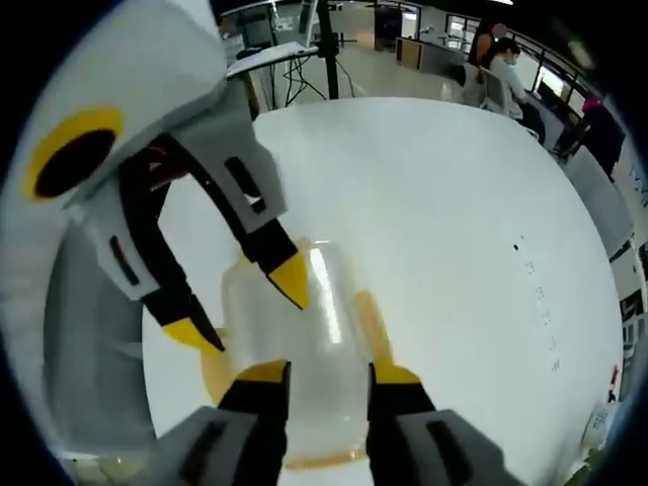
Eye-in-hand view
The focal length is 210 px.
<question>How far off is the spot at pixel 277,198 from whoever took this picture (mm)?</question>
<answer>90 millimetres</answer>
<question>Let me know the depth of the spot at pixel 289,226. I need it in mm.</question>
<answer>270 millimetres</answer>
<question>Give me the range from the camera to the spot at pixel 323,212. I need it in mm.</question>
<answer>276 millimetres</answer>
